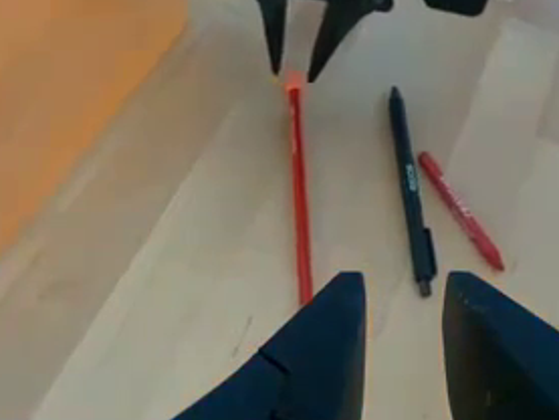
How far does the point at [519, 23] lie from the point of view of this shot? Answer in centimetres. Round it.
47 cm
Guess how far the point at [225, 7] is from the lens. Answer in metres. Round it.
0.47 m
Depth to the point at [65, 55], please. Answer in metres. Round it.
0.44 m
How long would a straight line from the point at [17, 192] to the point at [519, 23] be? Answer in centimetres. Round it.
36 cm
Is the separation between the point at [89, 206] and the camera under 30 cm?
No
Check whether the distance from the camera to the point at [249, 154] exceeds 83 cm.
No
